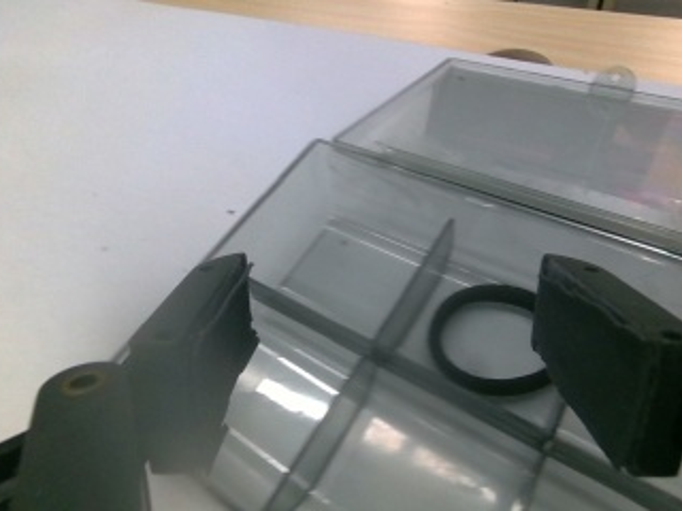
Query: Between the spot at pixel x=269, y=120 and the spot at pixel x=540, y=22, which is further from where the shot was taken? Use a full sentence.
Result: Of the spot at pixel x=540, y=22 and the spot at pixel x=269, y=120, the one farther from the camera is the spot at pixel x=540, y=22.
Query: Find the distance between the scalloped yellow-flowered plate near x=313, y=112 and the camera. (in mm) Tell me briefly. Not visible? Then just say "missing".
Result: missing
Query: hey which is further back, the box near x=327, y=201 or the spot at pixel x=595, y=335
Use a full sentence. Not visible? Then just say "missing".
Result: Between the box near x=327, y=201 and the spot at pixel x=595, y=335, the object deeper in the scene is the box near x=327, y=201.
